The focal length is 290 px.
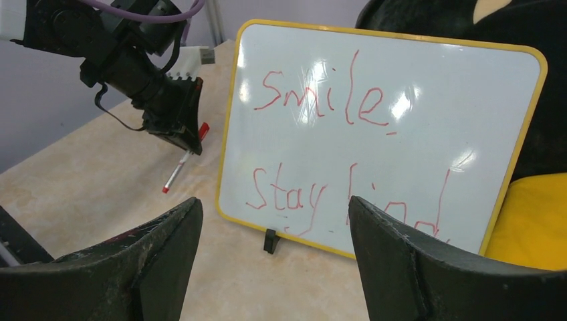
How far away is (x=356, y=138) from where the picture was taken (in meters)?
0.354

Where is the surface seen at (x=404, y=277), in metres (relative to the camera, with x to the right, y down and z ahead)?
(0.035, 0.033, 0.083)

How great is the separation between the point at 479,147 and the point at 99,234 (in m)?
0.538

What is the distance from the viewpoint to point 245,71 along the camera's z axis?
1.261 ft

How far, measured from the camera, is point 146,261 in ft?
0.284

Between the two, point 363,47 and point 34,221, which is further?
point 34,221

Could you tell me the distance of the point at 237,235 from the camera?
439 mm

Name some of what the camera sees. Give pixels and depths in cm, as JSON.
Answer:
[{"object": "whiteboard", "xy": [428, 87], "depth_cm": 32.2}]

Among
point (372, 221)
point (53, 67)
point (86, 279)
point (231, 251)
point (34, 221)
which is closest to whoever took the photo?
point (86, 279)

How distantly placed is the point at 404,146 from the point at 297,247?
20.4 centimetres

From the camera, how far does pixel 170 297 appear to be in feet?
0.344

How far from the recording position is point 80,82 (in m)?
0.652

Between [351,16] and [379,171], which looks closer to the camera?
[379,171]

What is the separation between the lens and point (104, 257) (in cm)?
7.3

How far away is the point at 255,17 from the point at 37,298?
0.884 m

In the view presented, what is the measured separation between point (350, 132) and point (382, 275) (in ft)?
0.885

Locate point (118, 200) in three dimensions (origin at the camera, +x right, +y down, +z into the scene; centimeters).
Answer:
(-28.5, 6.5, 49.4)

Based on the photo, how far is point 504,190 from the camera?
0.313 meters
